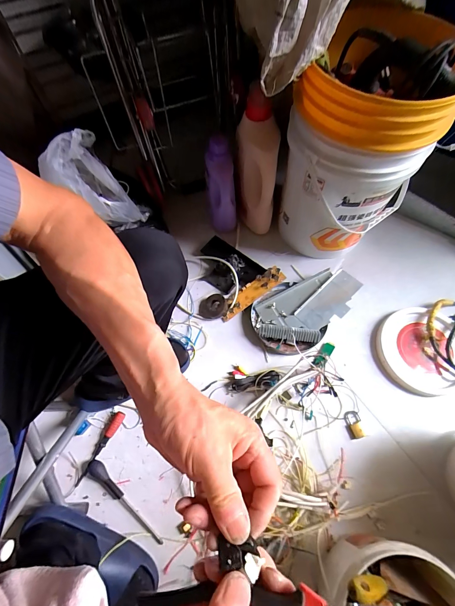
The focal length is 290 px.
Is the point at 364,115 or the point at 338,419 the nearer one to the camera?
the point at 364,115

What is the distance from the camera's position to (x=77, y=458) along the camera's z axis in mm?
646

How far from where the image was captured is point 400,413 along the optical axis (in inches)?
27.09

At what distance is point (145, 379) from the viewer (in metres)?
0.26

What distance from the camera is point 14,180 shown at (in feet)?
0.80

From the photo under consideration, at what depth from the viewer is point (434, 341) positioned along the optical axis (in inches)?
29.03

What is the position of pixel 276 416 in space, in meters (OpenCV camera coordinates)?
(0.117, 0.269, 0.687)

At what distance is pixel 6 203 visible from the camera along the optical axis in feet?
0.78

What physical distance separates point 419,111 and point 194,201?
631 mm

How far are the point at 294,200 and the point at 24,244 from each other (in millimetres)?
625

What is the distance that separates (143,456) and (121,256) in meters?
0.54

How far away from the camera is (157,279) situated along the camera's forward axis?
0.36 meters

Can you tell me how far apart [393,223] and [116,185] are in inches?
32.53

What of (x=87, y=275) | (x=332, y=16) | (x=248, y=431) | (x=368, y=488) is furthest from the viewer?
(x=368, y=488)

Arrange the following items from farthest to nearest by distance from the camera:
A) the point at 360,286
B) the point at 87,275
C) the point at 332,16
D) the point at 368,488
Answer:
1. the point at 360,286
2. the point at 368,488
3. the point at 332,16
4. the point at 87,275

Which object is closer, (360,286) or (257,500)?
(257,500)

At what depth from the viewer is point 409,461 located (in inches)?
25.20

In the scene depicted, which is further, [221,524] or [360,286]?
[360,286]

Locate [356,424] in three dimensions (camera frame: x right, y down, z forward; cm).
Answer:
(29.8, 28.0, 66.7)

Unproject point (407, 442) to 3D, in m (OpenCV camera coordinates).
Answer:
(0.410, 0.318, 0.657)

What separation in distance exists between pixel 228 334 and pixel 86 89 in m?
0.76

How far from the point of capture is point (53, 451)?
0.55 m

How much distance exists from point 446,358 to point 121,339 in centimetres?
79.5
